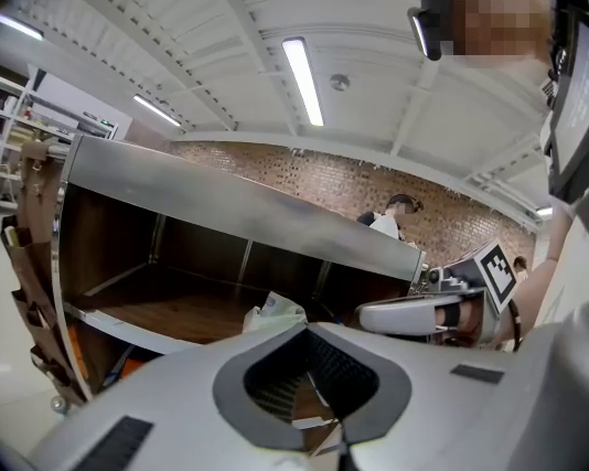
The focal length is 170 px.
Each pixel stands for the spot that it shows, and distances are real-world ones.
[INFO] the point at (446, 203) to the point at (199, 136) straight line: 5.9 metres
[INFO] camera depth of the point at (199, 136): 3.7 metres
[INFO] depth separation the point at (322, 389) to the point at (374, 129): 2.4 metres
[INFO] camera range to the point at (430, 333): 0.1 metres
[INFO] viewer distance to the point at (446, 203): 2.6 metres
[INFO] range to the point at (324, 157): 3.2 metres
[INFO] distance between the point at (430, 333) and the point at (375, 355): 0.1 metres
